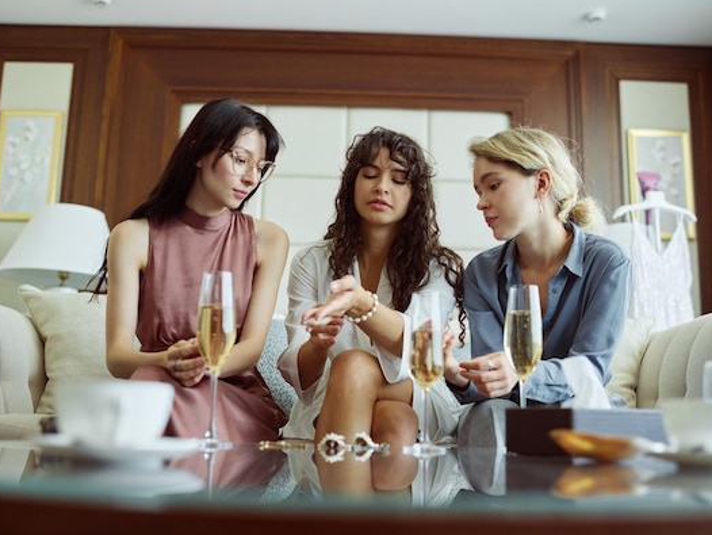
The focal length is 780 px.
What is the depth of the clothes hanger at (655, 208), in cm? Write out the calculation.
Endpoints: (612, 214), (696, 220)
Real span ≈ 37.1 cm
Span in pixels = √((696 - 612)² + (220 - 214)²) = 84 px
Depth = focal length × real span / span in pixels = 780 × 37.1 / 84 = 344.5 cm
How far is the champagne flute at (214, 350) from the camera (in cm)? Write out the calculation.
Endpoints: (216, 270), (216, 451)
Real span ≈ 27.0 cm
Span in pixels = 451 - 270 = 181 px
Depth = focal length × real span / span in pixels = 780 × 27.0 / 181 = 116.4 cm
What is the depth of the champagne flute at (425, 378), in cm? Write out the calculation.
Endpoints: (425, 290), (425, 454)
Real span ≈ 24.3 cm
Span in pixels = 454 - 290 = 164 px
Depth = focal length × real span / span in pixels = 780 × 24.3 / 164 = 115.6 cm
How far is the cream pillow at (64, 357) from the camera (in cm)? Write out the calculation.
Endpoints: (29, 285), (48, 414)
Real span ≈ 39.8 cm
Span in pixels = √((48 - 29)² + (414 - 285)²) = 130 px
Depth = focal length × real span / span in pixels = 780 × 39.8 / 130 = 238.8 cm
